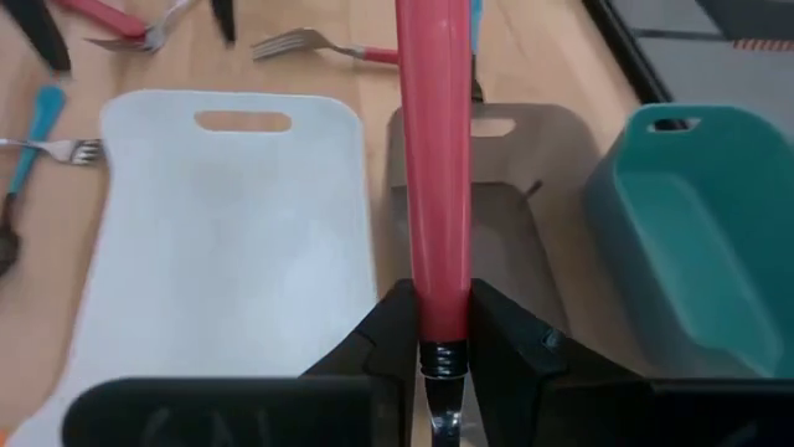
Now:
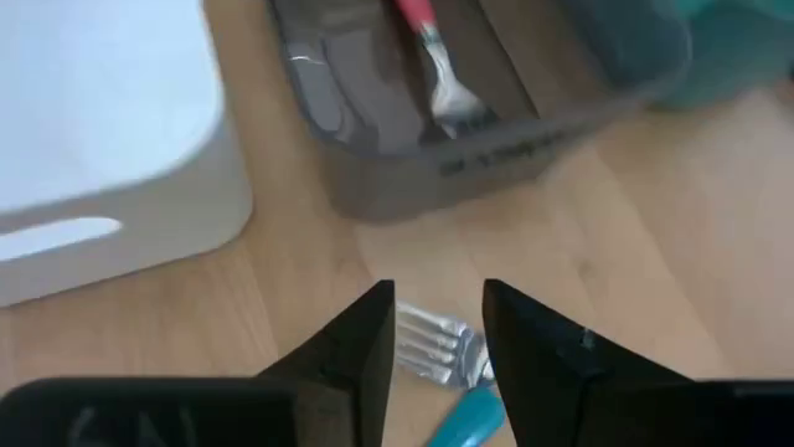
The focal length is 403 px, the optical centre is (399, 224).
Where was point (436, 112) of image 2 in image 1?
hidden
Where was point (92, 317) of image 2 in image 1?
out of view
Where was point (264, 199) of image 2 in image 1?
hidden
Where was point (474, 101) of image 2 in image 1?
hidden
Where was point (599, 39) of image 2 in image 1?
[636, 317]
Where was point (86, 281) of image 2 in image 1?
out of view
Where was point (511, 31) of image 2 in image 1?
[568, 291]
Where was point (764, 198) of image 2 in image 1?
out of view
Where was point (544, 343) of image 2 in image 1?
on the gripper
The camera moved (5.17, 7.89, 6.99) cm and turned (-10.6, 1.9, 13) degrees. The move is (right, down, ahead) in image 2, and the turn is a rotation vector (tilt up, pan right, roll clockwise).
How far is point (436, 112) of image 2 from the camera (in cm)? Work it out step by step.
In image 1: hidden, so can't triangulate
Depth ~ 19.0 cm
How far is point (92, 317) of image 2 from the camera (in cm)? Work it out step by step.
In image 1: out of view, so can't triangulate
Depth ~ 16.0 cm
